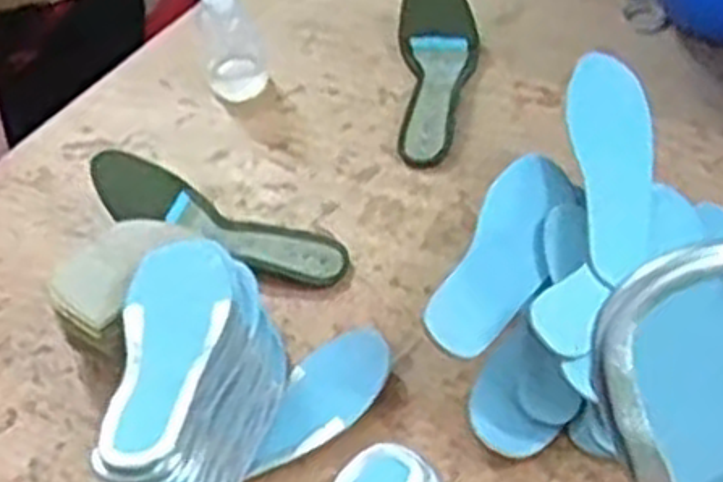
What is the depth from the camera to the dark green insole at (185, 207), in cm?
103.9
